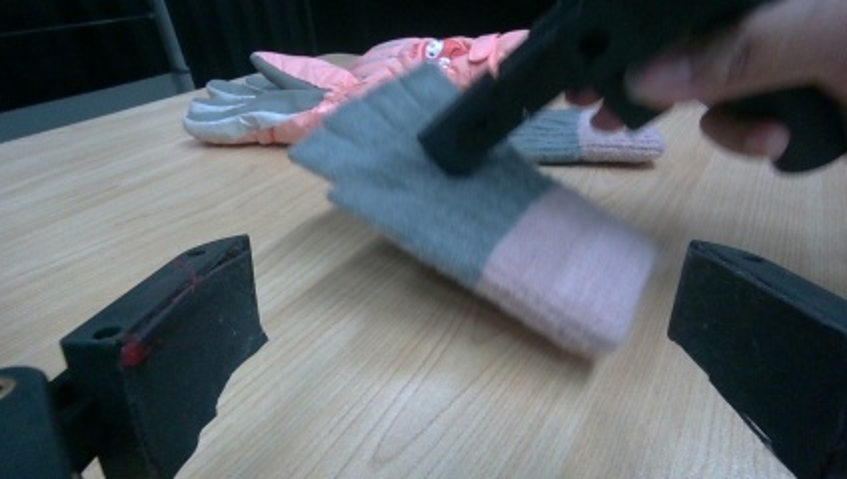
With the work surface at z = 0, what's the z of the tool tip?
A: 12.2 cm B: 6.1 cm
B: 6.1 cm
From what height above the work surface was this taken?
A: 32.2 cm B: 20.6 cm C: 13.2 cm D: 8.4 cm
C: 13.2 cm
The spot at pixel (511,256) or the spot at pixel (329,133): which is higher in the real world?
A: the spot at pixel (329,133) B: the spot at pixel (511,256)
A: the spot at pixel (329,133)
